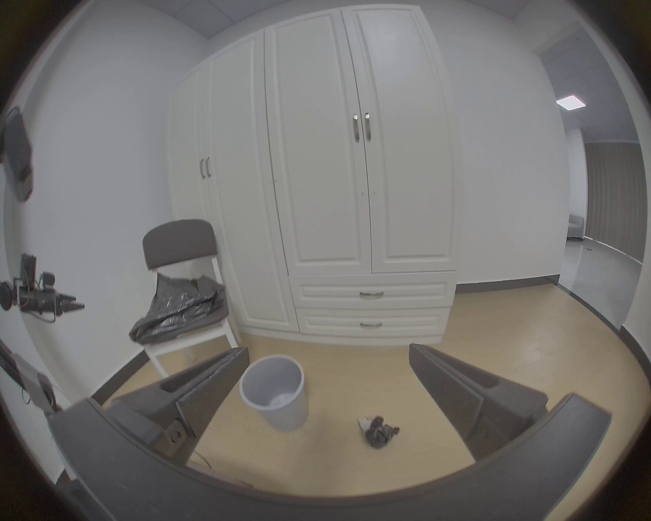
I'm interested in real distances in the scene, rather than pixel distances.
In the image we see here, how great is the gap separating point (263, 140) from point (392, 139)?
0.542m

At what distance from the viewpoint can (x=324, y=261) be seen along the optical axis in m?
0.797

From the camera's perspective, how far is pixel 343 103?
0.550 m

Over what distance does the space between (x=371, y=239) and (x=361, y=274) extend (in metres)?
0.163

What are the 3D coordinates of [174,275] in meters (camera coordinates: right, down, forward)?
(-1.163, 0.113, 1.085)

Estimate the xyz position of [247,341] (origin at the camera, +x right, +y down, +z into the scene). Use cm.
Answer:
(-51.1, 52.1, 102.7)

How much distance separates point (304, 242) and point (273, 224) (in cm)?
16.7

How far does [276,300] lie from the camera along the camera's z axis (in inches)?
36.66

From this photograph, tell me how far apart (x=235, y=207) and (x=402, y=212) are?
769mm

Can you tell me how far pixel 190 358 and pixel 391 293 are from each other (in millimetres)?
1223

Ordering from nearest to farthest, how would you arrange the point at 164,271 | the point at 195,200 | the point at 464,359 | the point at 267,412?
the point at 267,412
the point at 464,359
the point at 195,200
the point at 164,271

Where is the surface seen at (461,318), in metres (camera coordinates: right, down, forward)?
(0.919, 0.387, 0.982)

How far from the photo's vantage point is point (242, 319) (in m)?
1.051

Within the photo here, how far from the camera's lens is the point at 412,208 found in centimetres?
64.1

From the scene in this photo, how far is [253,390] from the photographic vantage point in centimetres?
54.0

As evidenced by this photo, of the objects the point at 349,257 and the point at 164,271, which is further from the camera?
the point at 164,271

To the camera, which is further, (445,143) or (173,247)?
(173,247)

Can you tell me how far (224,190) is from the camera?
30.61 inches

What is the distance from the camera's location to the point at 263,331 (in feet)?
3.438

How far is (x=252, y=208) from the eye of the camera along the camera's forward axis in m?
0.779

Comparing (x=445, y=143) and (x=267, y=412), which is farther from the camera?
(x=445, y=143)

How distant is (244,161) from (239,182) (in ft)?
0.323

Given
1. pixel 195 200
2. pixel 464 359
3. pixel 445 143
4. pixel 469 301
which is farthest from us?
pixel 469 301
